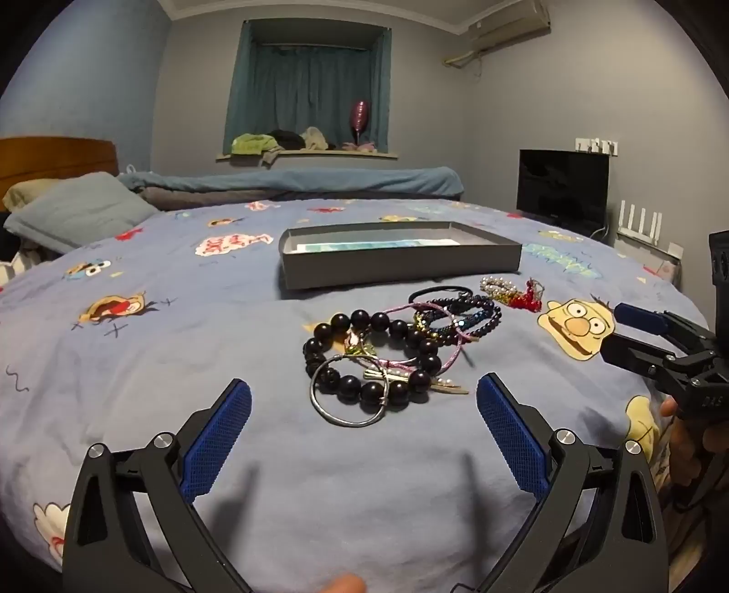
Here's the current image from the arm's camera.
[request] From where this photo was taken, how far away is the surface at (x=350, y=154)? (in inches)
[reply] 90.0in
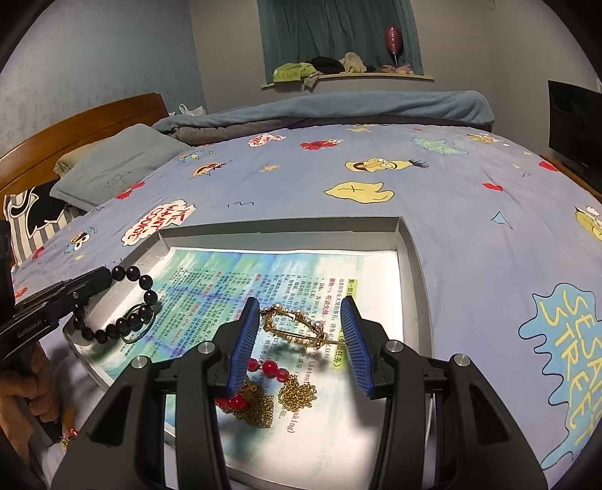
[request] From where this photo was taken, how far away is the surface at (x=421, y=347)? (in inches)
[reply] 3.6in
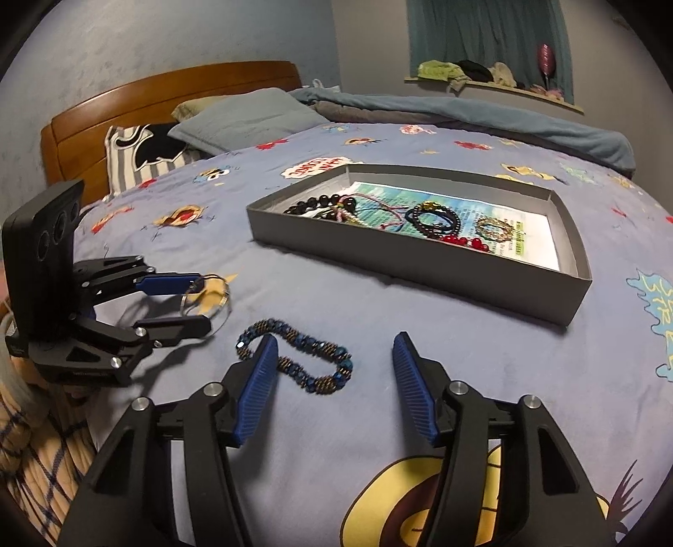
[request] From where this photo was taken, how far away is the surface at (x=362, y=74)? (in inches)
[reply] 74.9in
